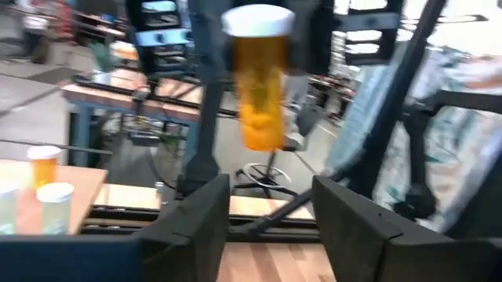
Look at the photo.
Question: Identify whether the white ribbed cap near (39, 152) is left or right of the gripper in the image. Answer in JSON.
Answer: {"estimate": "left"}

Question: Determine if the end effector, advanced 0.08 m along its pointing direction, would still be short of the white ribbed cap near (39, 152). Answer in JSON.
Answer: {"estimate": true}

